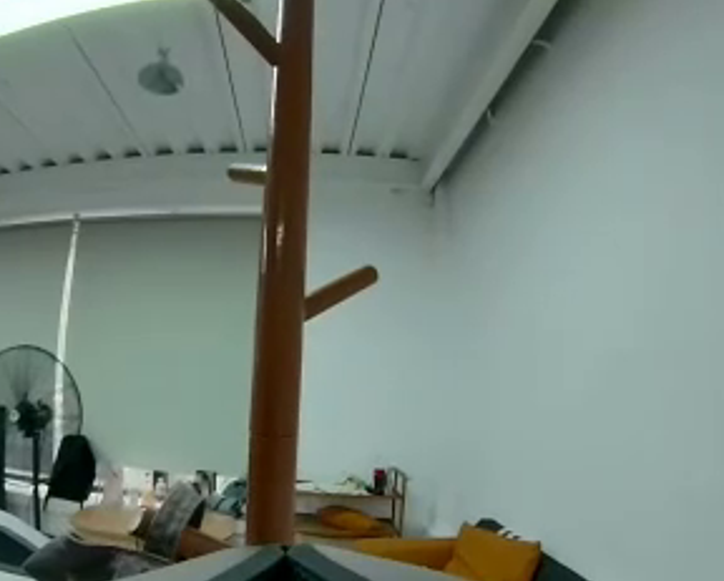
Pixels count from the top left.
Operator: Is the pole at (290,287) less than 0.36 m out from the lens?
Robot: yes
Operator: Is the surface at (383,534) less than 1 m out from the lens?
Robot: no
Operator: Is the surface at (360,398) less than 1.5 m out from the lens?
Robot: no
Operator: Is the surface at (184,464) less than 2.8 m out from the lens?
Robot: yes
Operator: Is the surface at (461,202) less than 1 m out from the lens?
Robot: no
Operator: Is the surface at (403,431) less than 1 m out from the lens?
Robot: no
